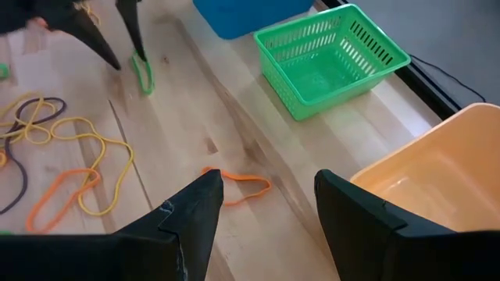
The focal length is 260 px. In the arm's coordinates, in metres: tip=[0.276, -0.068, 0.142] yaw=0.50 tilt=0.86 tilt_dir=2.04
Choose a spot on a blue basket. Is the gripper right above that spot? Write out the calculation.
Blue basket: at (235, 16)
Where the gripper would land: (254, 233)
Error right in the picture ≈ -0.024 m
Error up in the picture ≈ 0.261 m
Picture right, in the arm's axes = (cos(yaw), sin(yaw)) = (cos(0.50), sin(0.50)) = (0.878, 0.479)
Picture up, in the arm's axes = (-sin(yaw), cos(yaw)) = (-0.479, 0.878)
Move = error right × picture right + error up × picture up = -0.024 × (0.878, 0.479) + 0.261 × (-0.479, 0.878) = (-0.146, 0.218) m
Target = tip + move = (0.276, -0.068) + (-0.146, 0.218) = (0.130, 0.150) m
Distance to move = √((-0.146)² + 0.218²) = 0.262 m
Lined up (within 0.02 m)? 0.262 ≥ 0.02, so no
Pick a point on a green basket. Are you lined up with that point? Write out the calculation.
Green basket: at (330, 55)
Where the gripper would land: (254, 233)
Error right in the picture ≈ 0.111 m
Error up in the picture ≈ 0.238 m
Picture right, in the arm's axes = (cos(yaw), sin(yaw)) = (cos(0.50), sin(0.50)) = (0.878, 0.479)
Picture up, in the arm's axes = (-sin(yaw), cos(yaw)) = (-0.479, 0.878)
Move = error right × picture right + error up × picture up = 0.111 × (0.878, 0.479) + 0.238 × (-0.479, 0.878) = (-0.017, 0.262) m
Target = tip + move = (0.276, -0.068) + (-0.017, 0.262) = (0.259, 0.194) m
Distance to move = √((-0.017)² + 0.262²) = 0.263 m
Lined up (within 0.02 m)? 0.263 ≥ 0.02, so no
